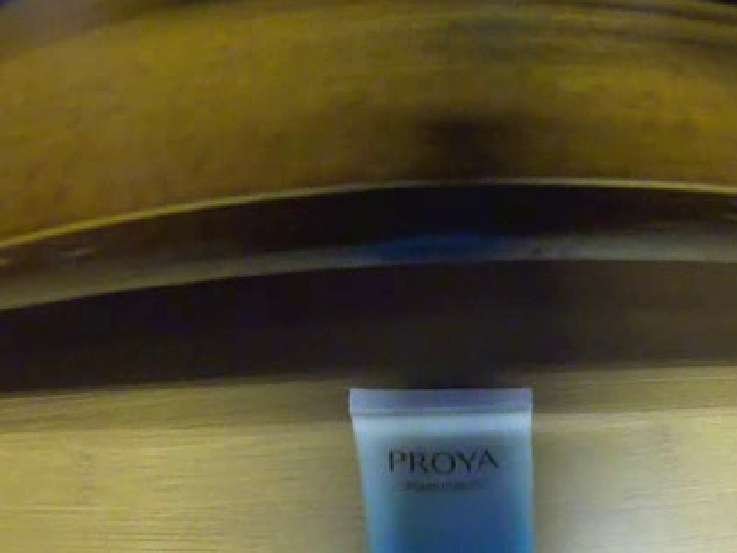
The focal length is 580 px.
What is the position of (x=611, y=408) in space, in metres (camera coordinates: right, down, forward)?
(0.061, 0.036, 0.133)

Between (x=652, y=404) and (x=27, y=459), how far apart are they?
0.186 meters

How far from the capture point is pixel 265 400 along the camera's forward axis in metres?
0.148

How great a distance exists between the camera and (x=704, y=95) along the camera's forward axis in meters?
0.057

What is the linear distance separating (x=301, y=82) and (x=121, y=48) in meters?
0.037

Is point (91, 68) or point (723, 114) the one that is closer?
point (723, 114)

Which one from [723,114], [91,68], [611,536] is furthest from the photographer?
[611,536]

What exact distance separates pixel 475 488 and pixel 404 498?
0.014 m

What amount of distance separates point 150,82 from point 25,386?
0.141 m

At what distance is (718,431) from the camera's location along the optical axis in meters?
0.127

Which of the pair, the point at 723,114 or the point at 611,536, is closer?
the point at 723,114

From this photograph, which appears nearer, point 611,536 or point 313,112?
point 313,112

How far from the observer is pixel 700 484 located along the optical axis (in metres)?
0.121

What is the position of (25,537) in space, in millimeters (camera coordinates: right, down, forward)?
(-114, 83, 144)

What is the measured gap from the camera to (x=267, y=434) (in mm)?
144

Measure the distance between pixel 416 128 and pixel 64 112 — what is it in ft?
0.166

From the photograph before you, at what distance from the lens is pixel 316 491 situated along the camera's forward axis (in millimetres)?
135

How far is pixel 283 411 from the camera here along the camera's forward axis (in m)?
0.146

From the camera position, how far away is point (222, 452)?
5.67 inches

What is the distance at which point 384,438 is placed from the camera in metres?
0.102

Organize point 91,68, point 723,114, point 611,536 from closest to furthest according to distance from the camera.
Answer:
point 723,114, point 91,68, point 611,536

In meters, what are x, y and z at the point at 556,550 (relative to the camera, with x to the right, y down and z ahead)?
(0.044, 0.073, 0.118)

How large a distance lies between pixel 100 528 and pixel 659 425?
0.160 m
